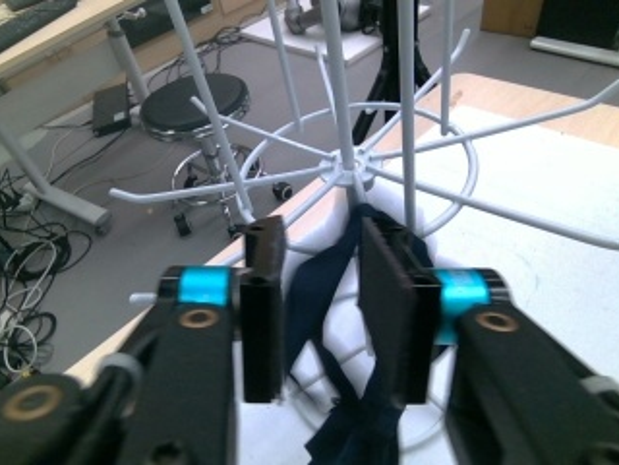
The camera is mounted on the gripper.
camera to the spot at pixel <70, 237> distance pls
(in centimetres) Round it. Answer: 152 centimetres.
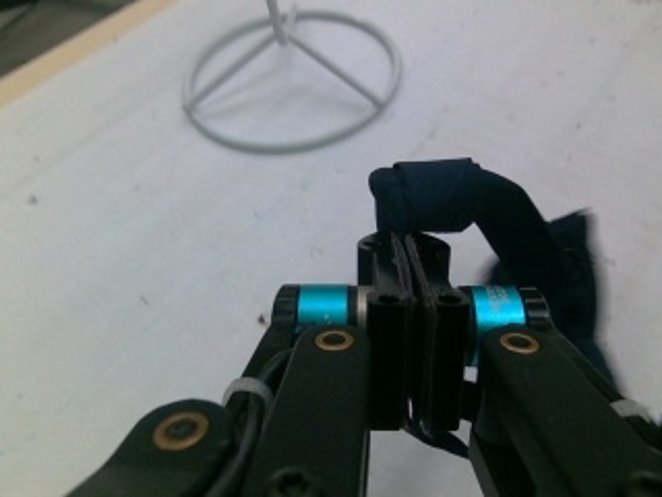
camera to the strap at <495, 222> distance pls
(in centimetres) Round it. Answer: 11 centimetres.
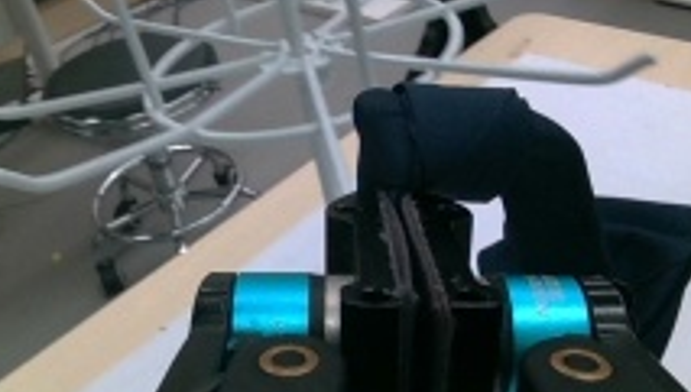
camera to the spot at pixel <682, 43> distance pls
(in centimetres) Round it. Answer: 64 centimetres.
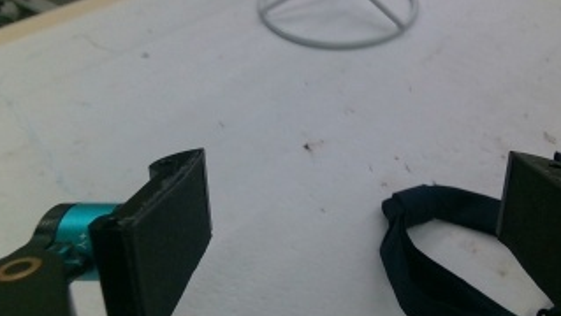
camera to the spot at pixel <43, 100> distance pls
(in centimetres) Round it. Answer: 28 centimetres.
